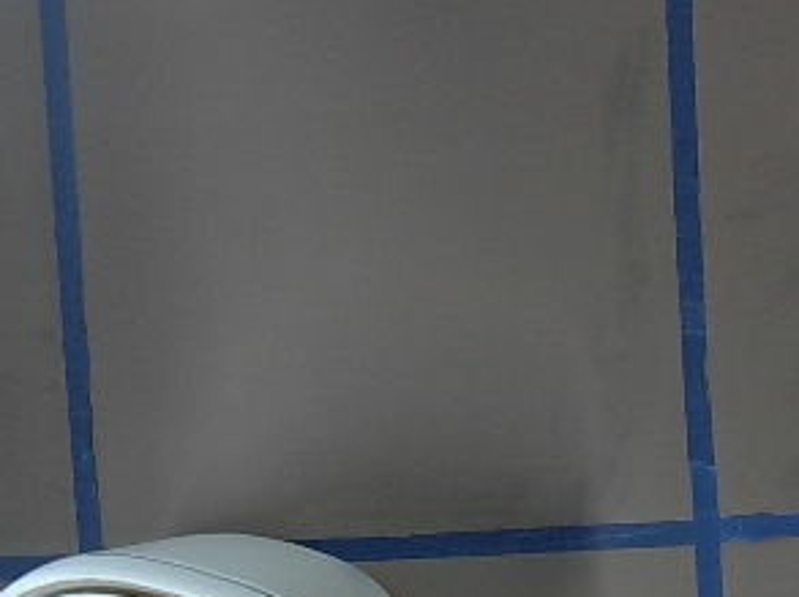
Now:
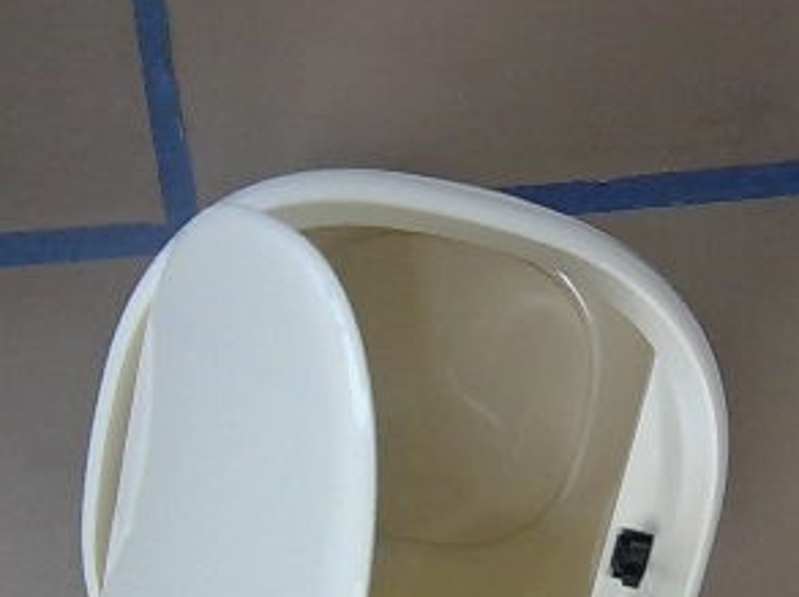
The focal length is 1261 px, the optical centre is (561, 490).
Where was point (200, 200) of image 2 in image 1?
[105, 541]
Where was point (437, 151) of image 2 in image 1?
[278, 512]
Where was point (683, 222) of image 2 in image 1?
[462, 570]
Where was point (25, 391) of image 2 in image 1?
out of view
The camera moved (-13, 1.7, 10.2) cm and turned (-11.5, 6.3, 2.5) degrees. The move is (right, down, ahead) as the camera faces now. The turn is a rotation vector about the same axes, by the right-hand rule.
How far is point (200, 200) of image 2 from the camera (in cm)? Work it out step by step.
Same point in image 1: (105, 541)
Lens distortion: small
With the camera's turn undone = (105, 541) rotated by (11.5, -6.3, -2.5) degrees = (-68, 307)
Disparity in x = -68 - 200 = -268 px
Pixels from centre = -68 - 561 = -629 px
Depth = (focal length * move right - pixels from centre * move ahead) / disparity = (1261 * (-13) - (-629) * 10.2) / (-268) = (-16393 - (-6415.8)) / (-268) = -9977.2 / (-268) = 37.2 cm
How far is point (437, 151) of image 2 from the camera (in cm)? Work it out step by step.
Same point in image 1: (278, 512)
Lens distortion: small
With the camera's turn undone = (278, 512) rotated by (11.5, -6.3, -2.5) degrees = (117, 269)
Disparity in x = 117 - 437 = -320 px
Pixels from centre = 117 - 561 = -444 px
Depth = (focal length * move right - pixels from centre * move ahead) / disparity = (1261 * (-13) - (-444) * 10.2) / (-320) = (-16393 - (-4528.8)) / (-320) = -11864.2 / (-320) = 37.1 cm
